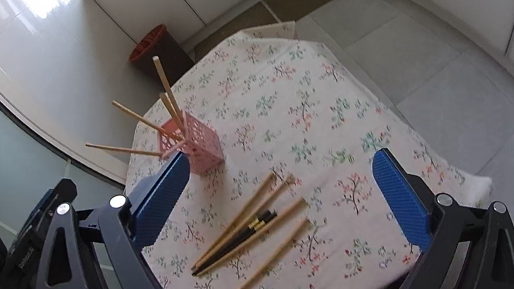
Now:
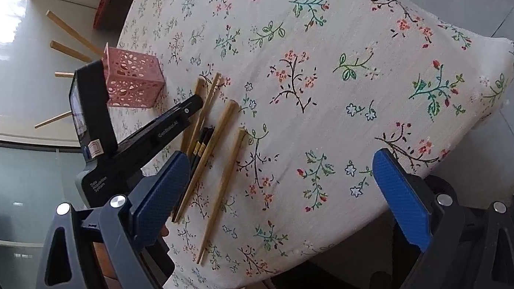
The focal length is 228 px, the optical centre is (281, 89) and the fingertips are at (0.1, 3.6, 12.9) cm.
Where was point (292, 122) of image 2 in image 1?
[347, 220]
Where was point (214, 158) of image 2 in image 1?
[269, 234]
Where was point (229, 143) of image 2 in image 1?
[290, 226]
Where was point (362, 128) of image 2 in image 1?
[395, 228]
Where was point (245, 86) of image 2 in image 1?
[314, 189]
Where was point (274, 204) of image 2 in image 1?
[319, 272]
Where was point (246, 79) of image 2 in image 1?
[316, 184]
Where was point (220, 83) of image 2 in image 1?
[290, 181]
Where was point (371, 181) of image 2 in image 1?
[394, 259]
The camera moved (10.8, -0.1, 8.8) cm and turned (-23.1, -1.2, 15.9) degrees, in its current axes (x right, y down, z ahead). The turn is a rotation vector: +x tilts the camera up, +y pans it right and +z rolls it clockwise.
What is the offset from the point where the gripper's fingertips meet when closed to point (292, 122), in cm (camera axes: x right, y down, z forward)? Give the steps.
Match in image 1: (347, 220)
Lens distortion: too large to triangulate
Estimated depth: about 19.6 cm
Right of the camera = (x - centre x) * depth / focal length = (292 - 281) * 19.6 / 228 = 0.9 cm
Down from the camera = (y - centre y) * depth / focal length = (122 - 89) * 19.6 / 228 = 2.8 cm
From the fingertips = (right, down, depth) - fingertips = (0.9, 2.8, 19.6) - (0.1, 3.6, 12.9) = (0.8, -0.8, 6.7) cm
Between the fingers? no
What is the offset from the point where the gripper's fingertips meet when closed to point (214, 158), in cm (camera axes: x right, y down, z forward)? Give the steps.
Match in image 1: (269, 234)
Lens distortion: too large to triangulate
Estimated depth: about 24.8 cm
Right of the camera: about -7.8 cm
Down from the camera: about 7.9 cm
From the fingertips = (right, down, depth) - fingertips = (-7.8, 7.9, 24.8) - (0.1, 3.6, 12.9) = (-7.9, 4.3, 11.9) cm
Between the fingers? no
